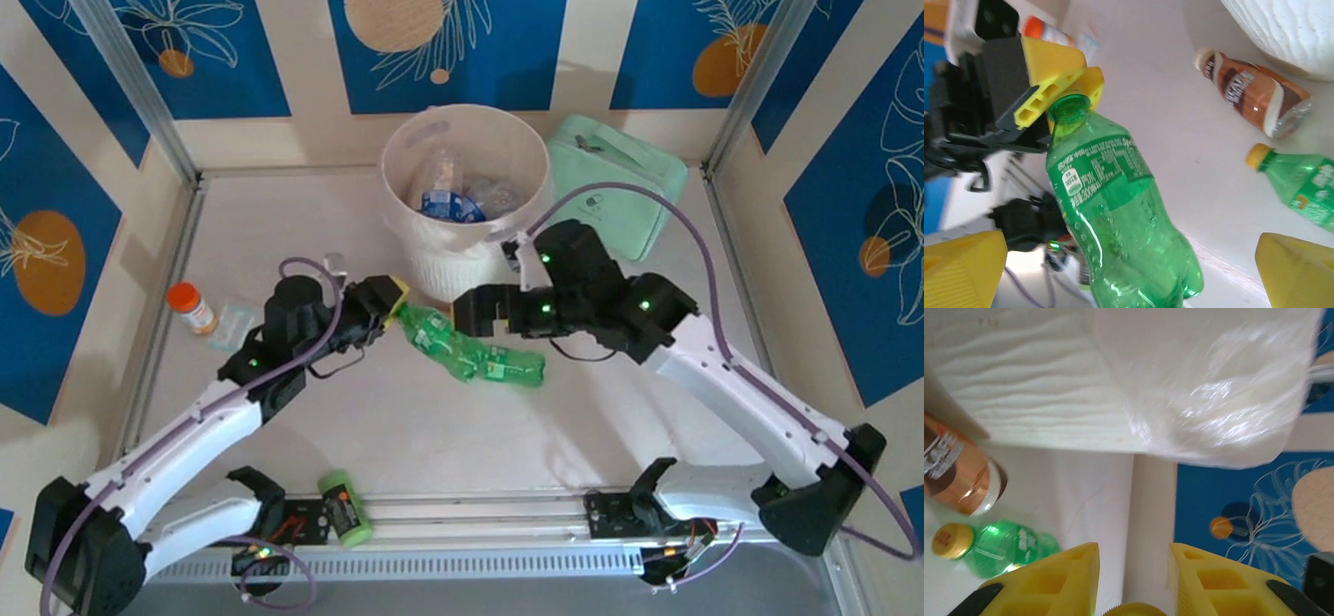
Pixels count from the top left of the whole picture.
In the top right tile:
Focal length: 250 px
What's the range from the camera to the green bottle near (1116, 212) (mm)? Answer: 128mm
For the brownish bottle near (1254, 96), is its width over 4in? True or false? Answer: False
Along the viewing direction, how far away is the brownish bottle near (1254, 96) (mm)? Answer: 270mm
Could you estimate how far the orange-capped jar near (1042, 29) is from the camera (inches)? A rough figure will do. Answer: 20in
